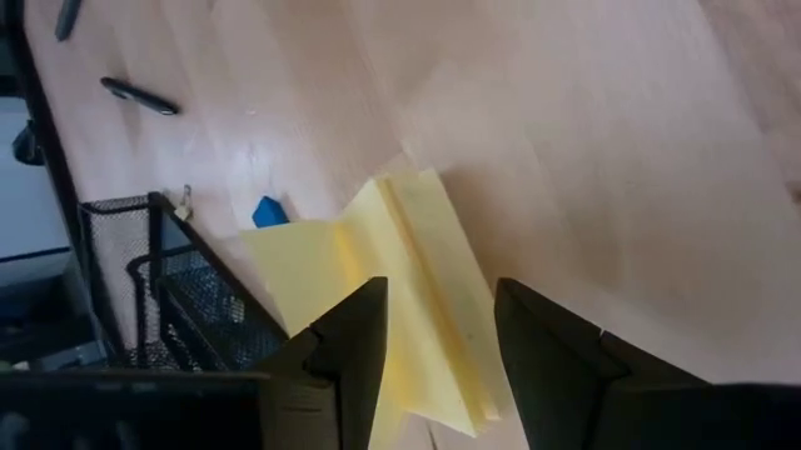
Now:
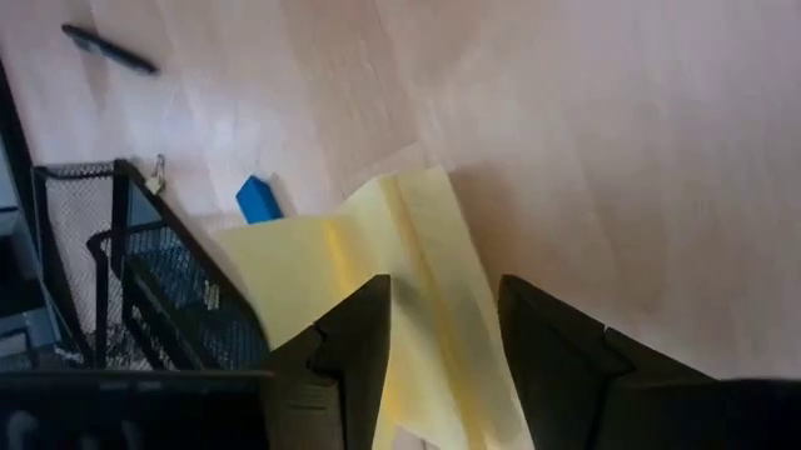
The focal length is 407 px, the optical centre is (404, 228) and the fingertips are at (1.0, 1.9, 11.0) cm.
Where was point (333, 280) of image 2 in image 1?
[345, 282]
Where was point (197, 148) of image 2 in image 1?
[218, 177]
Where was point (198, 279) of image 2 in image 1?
[224, 295]
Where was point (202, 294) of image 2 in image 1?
[228, 309]
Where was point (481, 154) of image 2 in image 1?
[459, 155]
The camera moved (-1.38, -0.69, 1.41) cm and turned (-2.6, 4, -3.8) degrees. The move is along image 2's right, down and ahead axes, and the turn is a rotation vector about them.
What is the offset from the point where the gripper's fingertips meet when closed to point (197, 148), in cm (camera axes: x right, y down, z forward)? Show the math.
Same point in image 1: (218, 177)
Lens distortion: small
Corrected for the turn = (218, 177) rotated by (2.6, -4, 3.8) degrees = (186, 142)
Disparity in x = 186 - 197 = -11 px
Pixels from centre = 186 - 404 = -218 px
Depth = (focal length * move right - pixels from centre * move ahead) / disparity = (407 * (-1.38) - (-218) * 1.41) / (-11) = (-561.66 - (-307.38)) / (-11) = -254.28 / (-11) = 23.1 cm
Right of the camera ≈ -11.8 cm
Down from the camera ≈ -4.7 cm
From the fingertips = (right, down, depth) - fingertips = (-11.8, -4.7, 23.1) - (1.0, 1.9, 11.0) = (-12.8, -6.6, 12.1) cm
Between the fingers? no
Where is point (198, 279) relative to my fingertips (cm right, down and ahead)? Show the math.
Same point in image 1: (224, 295)
Lens distortion: small
Corrected for the turn = (224, 295) rotated by (2.6, -4, 3.8) degrees = (186, 265)
Disparity in y = 265 - 279 = -14 px
Pixels from centre = 265 - 228 = 37 px
Depth = (focal length * move down - pixels from centre * move ahead) / disparity = (407 * (-0.69) - 37 * 1.41) / (-14) = (-280.83 - 52.17) / (-14) = -333 / (-14) = 23.8 cm
Right of the camera ≈ -12.2 cm
Down from the camera ≈ 3.0 cm
From the fingertips = (right, down, depth) - fingertips = (-12.2, 3.0, 23.8) - (1.0, 1.9, 11.0) = (-13.2, 1.1, 12.8) cm
Between the fingers? no
